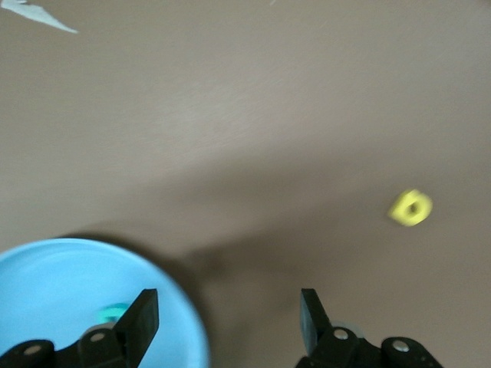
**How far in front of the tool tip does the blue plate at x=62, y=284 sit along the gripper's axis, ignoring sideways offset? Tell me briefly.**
7.1 centimetres along the approach axis.

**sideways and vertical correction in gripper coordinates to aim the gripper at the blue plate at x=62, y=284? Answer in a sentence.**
It's 13.9 centimetres left and 2.2 centimetres down in the gripper's frame.

